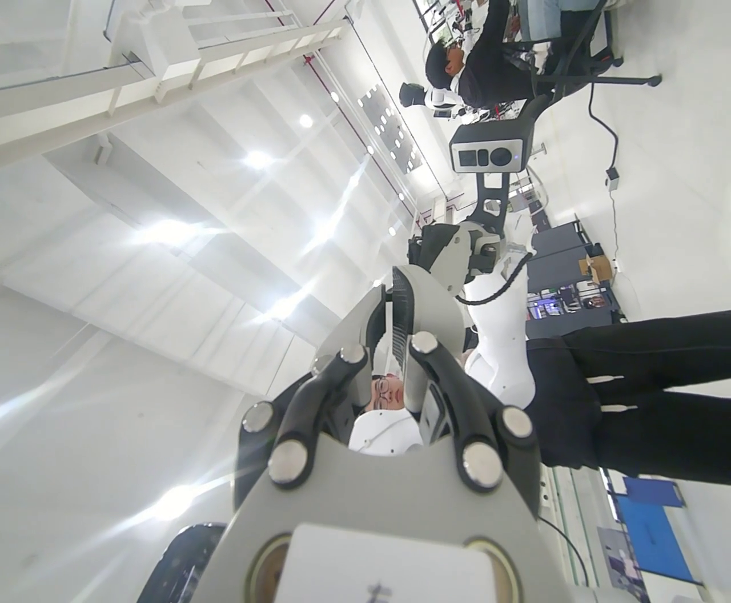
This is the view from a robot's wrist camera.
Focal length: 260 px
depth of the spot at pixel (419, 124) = 663.3 centimeters.
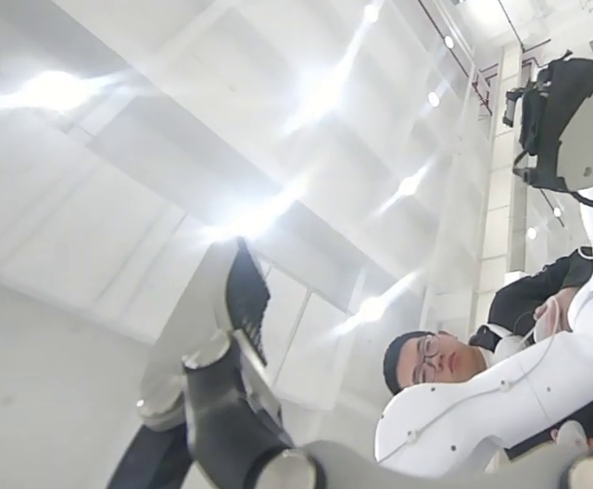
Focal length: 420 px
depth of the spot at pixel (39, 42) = 442.4 centimeters.
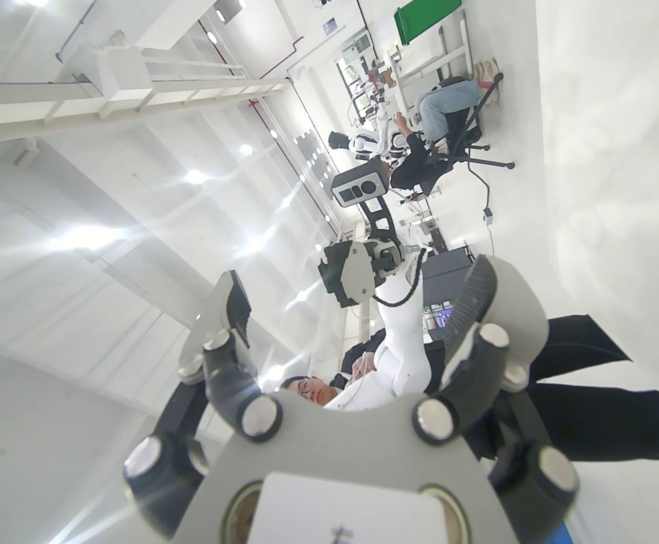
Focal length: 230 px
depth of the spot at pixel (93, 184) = 334.8 centimeters.
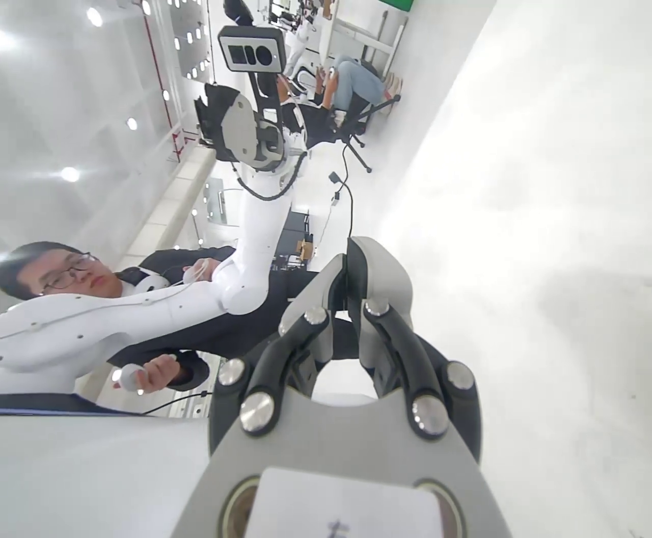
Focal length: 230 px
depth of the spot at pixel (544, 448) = 19.2 centimeters.
